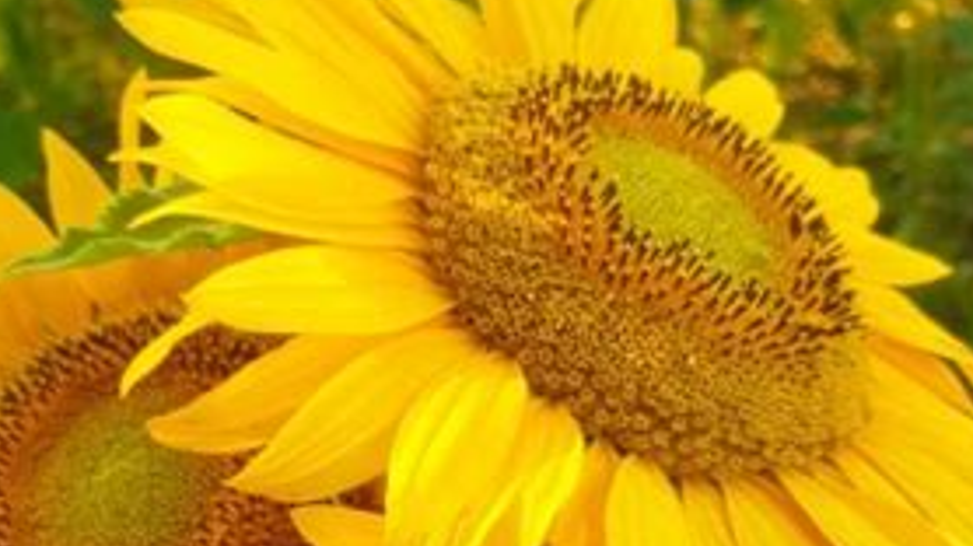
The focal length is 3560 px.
Quick check: how far is the spot at (33, 488) from the sunflower center disc @ (645, 271)?
Answer:
I'd say 15.7 cm.
Tell me the distance from the viewpoint to the sunflower center disc @ (645, 271).
Answer:
Approximately 80.7 cm.
If I drew a straight line from the spot at (631, 187) to the spot at (33, 358), how long would it be?
Answer:
About 15.4 cm, straight-line.
camera to the spot at (33, 488) distance pls
Answer:
About 84.8 cm.
Find the distance between the spot at (698, 526) and the camera.
Answer:
About 77.1 cm.
Depth of the spot at (33, 358) from the viewer?
Answer:
86.5 cm, roughly.
i need the depth for the spot at (631, 187)
Answer:
Roughly 82.3 cm from the viewpoint.
